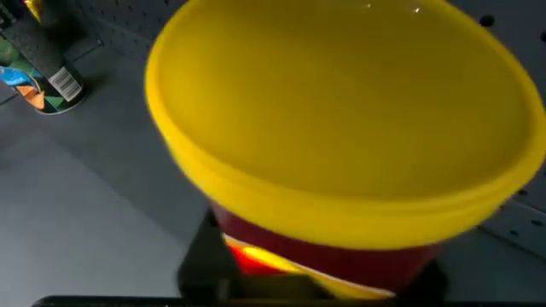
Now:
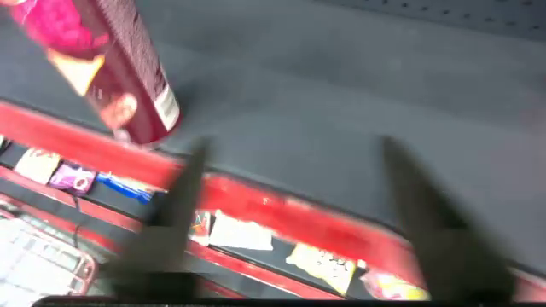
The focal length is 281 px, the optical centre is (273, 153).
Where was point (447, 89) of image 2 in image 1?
out of view
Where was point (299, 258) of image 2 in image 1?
out of view
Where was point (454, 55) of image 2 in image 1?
out of view
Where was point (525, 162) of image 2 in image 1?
out of view
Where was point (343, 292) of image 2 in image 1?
out of view
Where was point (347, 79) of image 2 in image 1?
out of view
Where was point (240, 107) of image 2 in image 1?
out of view
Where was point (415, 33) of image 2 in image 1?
out of view
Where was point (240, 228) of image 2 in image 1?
out of view
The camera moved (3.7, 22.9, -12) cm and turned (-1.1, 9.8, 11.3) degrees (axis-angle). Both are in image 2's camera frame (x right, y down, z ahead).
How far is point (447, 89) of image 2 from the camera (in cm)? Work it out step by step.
Match in image 1: out of view, so can't triangulate
Estimated depth ≈ 30.1 cm
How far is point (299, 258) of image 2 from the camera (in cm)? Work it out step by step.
Match in image 1: out of view, so can't triangulate
Estimated depth ≈ 58.2 cm
